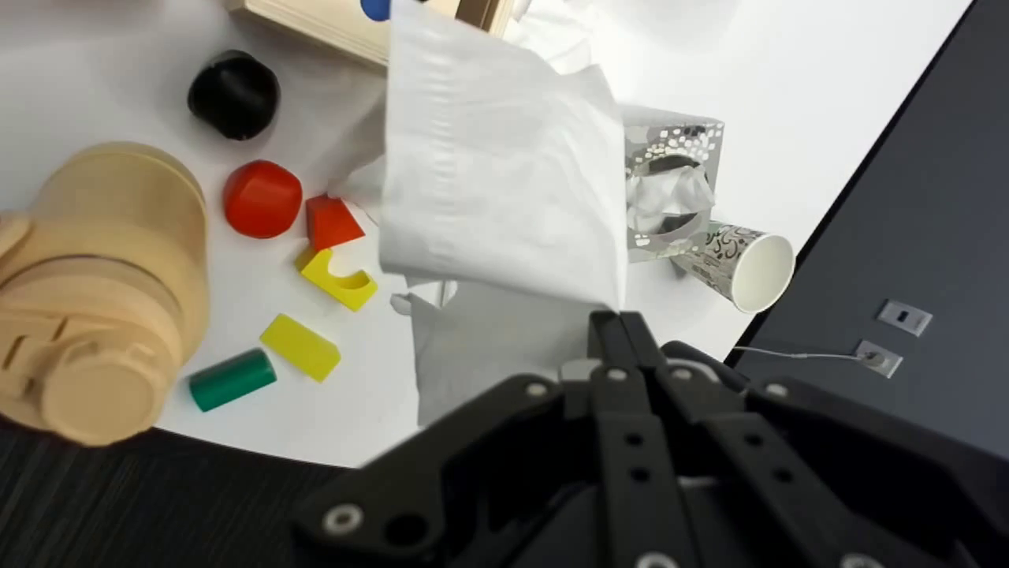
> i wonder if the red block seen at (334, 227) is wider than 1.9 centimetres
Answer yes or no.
yes
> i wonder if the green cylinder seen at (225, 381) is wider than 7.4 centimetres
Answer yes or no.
no
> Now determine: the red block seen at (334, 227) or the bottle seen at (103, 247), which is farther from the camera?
the red block
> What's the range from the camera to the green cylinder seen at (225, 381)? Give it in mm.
466 millimetres
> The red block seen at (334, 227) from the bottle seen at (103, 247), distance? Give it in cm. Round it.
21 centimetres
